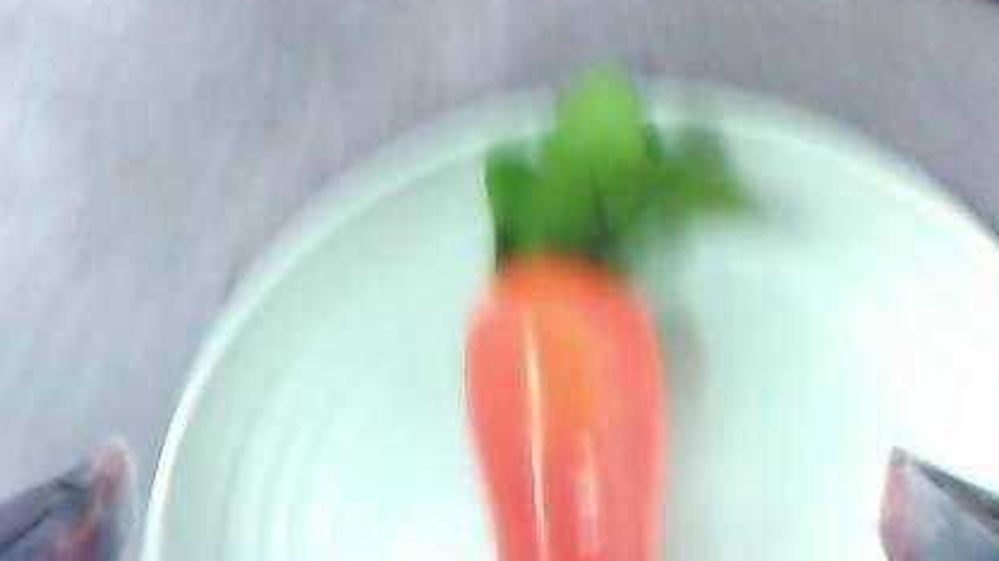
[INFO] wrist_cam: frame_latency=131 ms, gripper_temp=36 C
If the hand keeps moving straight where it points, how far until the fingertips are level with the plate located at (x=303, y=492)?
109 mm
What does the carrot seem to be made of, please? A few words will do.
Smooth, shiny plastic, it seems.
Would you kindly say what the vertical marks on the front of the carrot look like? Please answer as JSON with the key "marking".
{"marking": "bright, pale streaks of reflected light"}
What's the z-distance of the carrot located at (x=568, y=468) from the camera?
214 mm
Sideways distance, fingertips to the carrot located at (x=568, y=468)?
Right 11 mm
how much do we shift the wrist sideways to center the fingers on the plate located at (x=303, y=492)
Left 50 mm
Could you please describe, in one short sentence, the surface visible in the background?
The background is a plain grey surface that looks blurred.
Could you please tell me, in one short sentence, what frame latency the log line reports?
The log line reports a frame latency of 131 ms.
